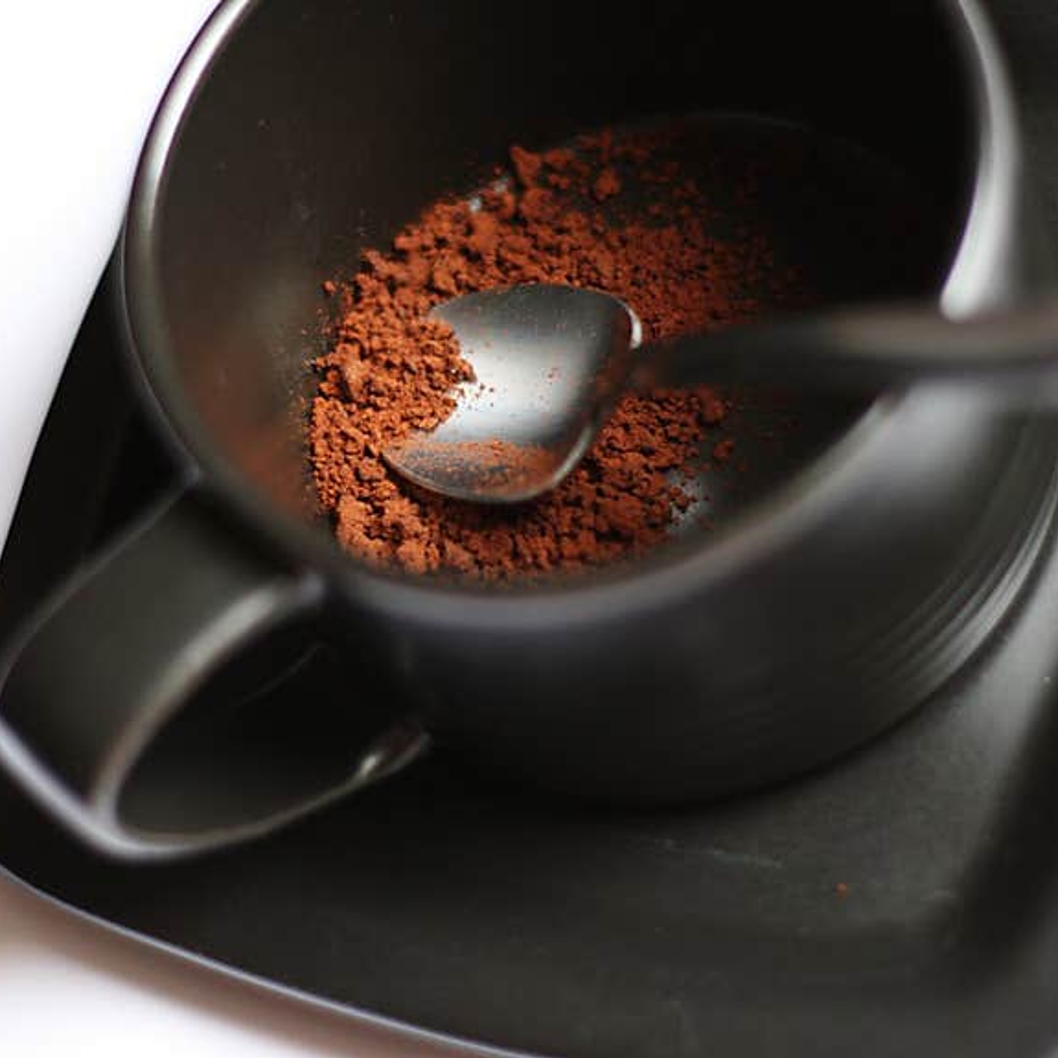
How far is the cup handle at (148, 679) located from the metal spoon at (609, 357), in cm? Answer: About 7.9 cm apart.
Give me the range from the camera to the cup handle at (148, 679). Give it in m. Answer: Roughly 0.251 m.
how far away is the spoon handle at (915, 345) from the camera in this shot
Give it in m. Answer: That's 0.233 m.
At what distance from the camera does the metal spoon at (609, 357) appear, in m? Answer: It's roughly 0.305 m from the lens.
